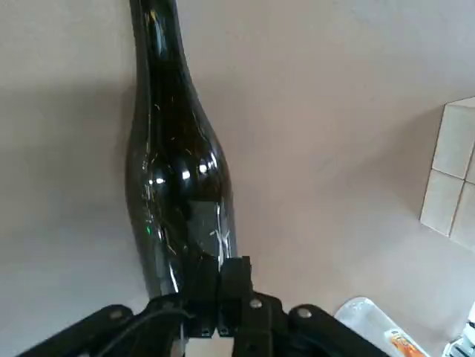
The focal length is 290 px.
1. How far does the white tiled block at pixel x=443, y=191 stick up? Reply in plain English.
The white tiled block at pixel x=443, y=191 rises 4.2 cm from the table.
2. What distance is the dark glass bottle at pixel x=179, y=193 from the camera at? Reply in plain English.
The dark glass bottle at pixel x=179, y=193 appears at a camera distance of 20.8 cm.
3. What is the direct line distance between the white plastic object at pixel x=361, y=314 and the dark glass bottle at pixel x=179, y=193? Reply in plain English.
Between the white plastic object at pixel x=361, y=314 and the dark glass bottle at pixel x=179, y=193, the distance is 42.6 cm.
